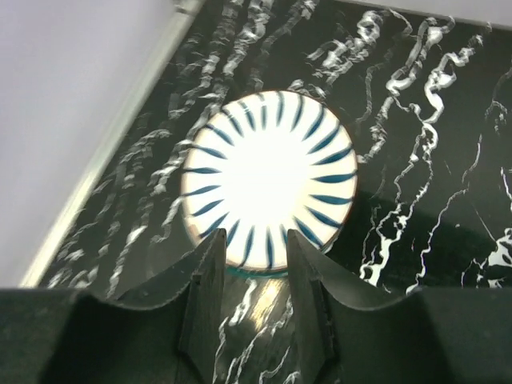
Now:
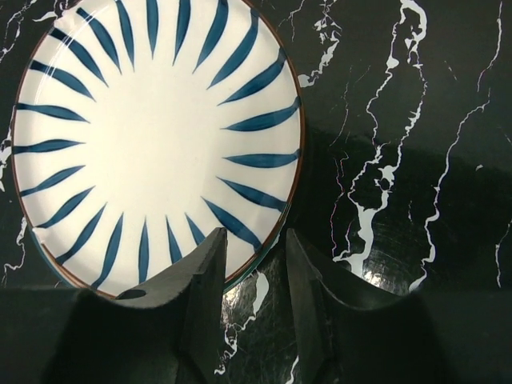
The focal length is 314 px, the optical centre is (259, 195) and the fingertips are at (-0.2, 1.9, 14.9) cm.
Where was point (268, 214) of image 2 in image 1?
[329, 230]
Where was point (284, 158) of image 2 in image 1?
[344, 200]
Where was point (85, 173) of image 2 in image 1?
[219, 190]
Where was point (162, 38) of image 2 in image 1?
[284, 120]
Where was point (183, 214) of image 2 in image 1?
[279, 225]
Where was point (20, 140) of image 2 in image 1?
[189, 164]
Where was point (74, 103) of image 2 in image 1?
[222, 148]
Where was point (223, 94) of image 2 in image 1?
[314, 159]
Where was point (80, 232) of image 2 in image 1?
[210, 225]
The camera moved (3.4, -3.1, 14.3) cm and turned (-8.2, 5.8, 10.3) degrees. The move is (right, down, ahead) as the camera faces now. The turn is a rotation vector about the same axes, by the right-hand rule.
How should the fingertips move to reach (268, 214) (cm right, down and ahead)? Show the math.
In image 1: (329, 230)
Lens distortion: small
With the camera's turn undone = (329, 230) rotated by (8.2, -5.8, -10.3) degrees = (297, 175)
Shift in y = 175 - 214 = -39 px
Pixels from centre = 175 - 195 = -20 px
Depth = (focal length * move down - pixels from centre * move ahead) / shift = (314 * (-3.1) - (-20) * 14.3) / (-39) = (-973.4 - (-286)) / (-39) = -687.4 / (-39) = 17.6 cm
Right of the camera = (x - centre x) * depth / focal length = (268 - 259) * 17.6 / 314 = 0.5 cm
Down from the camera = (y - centre y) * depth / focal length = (214 - 195) * 17.6 / 314 = 1.1 cm
Offset = (right, down, depth) - fingertips = (0.5, 1.1, 17.6) - (-0.2, 1.9, 14.9) = (0.7, -0.8, 2.7) cm
If I closed now, would that point be between the fingertips? no
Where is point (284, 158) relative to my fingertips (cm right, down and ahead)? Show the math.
In image 1: (344, 200)
Lens distortion: small
With the camera's turn undone = (344, 200) rotated by (8.2, -5.8, -10.3) degrees = (307, 143)
Shift in x = 307 - 284 = 23 px
Pixels from centre = 307 - 259 = 48 px
Depth = (focal length * move right - pixels from centre * move ahead) / shift = (314 * 3.4 - 48 * 14.3) / 23 = (1067.6 - 686.4) / 23 = 381.2 / 23 = 16.6 cm
Right of the camera = (x - centre x) * depth / focal length = (284 - 259) * 16.6 / 314 = 1.3 cm
Down from the camera = (y - centre y) * depth / focal length = (158 - 195) * 16.6 / 314 = -2.0 cm
Offset = (right, down, depth) - fingertips = (1.3, -2.0, 16.6) - (-0.2, 1.9, 14.9) = (1.5, -3.9, 1.7) cm
If I closed now, would that point be between the fingertips? no
